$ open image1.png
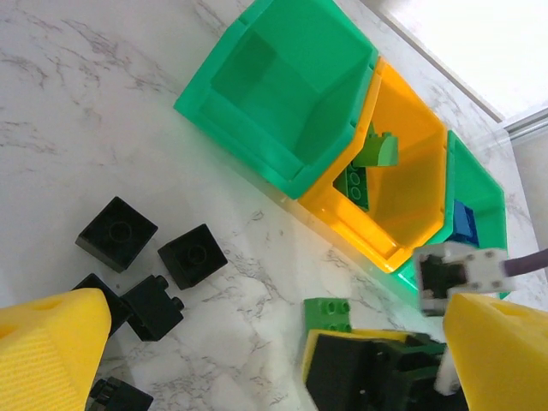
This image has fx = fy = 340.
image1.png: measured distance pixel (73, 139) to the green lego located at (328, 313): 225 millimeters
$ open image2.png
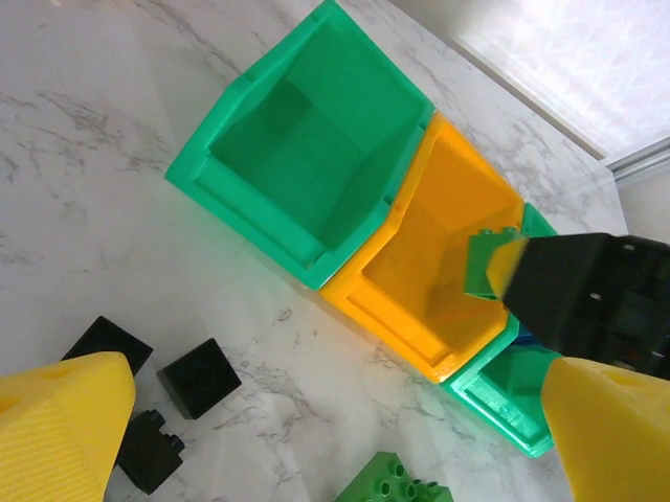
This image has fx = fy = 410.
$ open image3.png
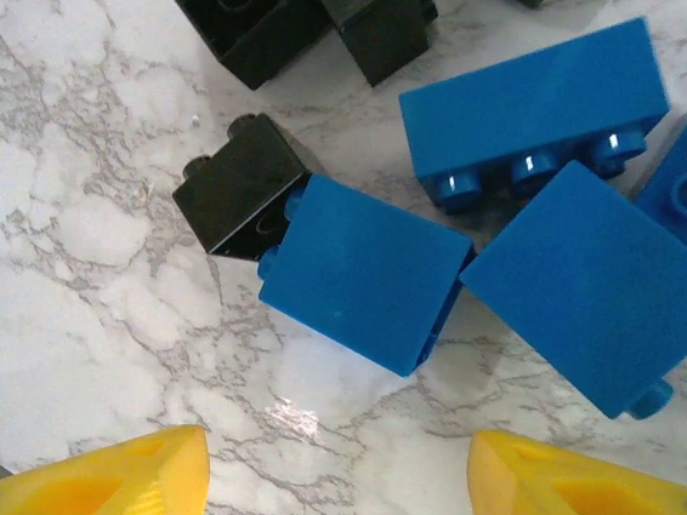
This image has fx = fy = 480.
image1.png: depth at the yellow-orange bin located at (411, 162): 386 millimeters
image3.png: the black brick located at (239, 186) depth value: 113 millimeters
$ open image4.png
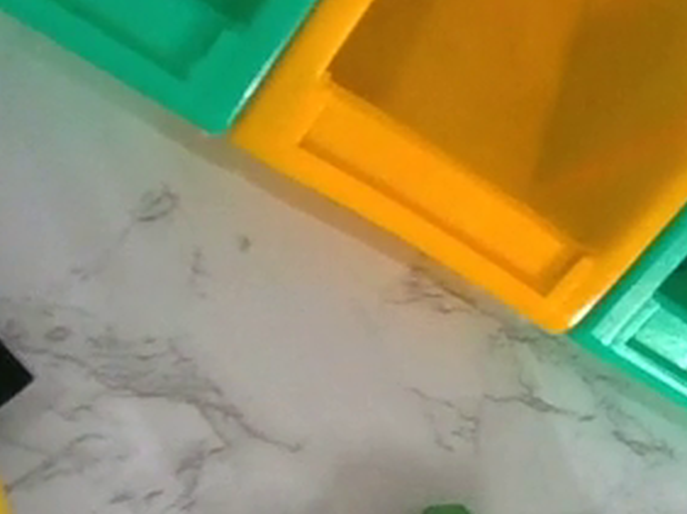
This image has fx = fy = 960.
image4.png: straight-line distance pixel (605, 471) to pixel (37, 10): 228 millimeters
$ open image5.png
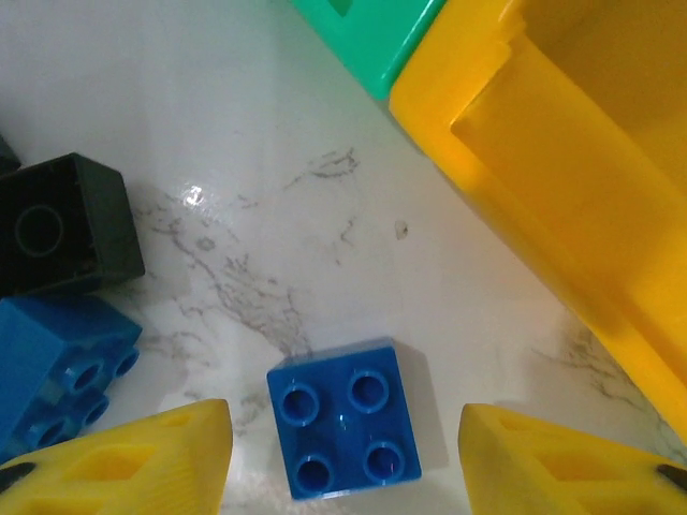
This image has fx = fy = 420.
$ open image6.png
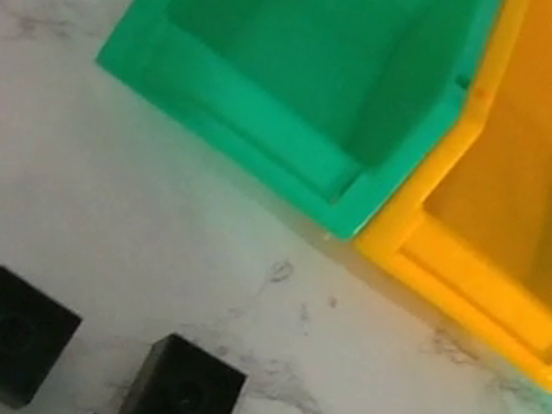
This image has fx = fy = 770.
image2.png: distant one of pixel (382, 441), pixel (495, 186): pixel (495, 186)
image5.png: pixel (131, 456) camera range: 71 millimeters
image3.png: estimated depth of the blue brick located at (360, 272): 102 millimeters
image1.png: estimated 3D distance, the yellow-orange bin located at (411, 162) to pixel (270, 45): 206 millimeters
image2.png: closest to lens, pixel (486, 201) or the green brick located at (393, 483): the green brick located at (393, 483)
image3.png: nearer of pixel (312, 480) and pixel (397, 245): pixel (397, 245)
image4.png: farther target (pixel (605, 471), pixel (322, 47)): pixel (605, 471)
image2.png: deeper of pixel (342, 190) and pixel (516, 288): pixel (342, 190)
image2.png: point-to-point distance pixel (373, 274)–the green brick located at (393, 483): 153 millimeters
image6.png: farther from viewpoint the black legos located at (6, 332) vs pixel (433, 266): pixel (433, 266)
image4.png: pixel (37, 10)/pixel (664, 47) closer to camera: pixel (37, 10)
